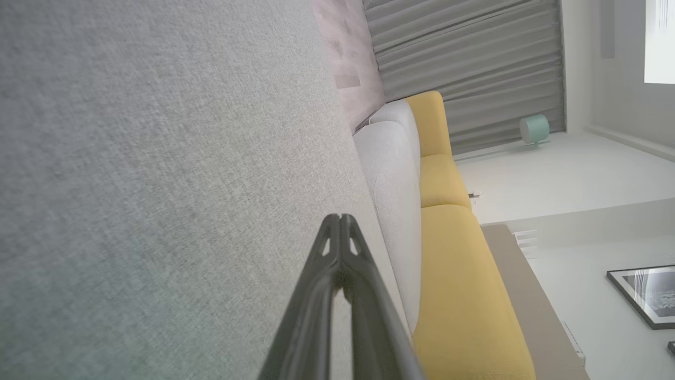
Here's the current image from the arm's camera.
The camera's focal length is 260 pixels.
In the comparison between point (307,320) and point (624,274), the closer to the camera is point (307,320).
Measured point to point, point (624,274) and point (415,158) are 138 cm apart.
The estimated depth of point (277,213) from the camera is 18 cm.
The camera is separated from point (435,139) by 264 cm.
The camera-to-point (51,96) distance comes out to 8 cm.
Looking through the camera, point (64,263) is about 8 cm away.
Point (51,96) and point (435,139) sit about 284 cm from each other.
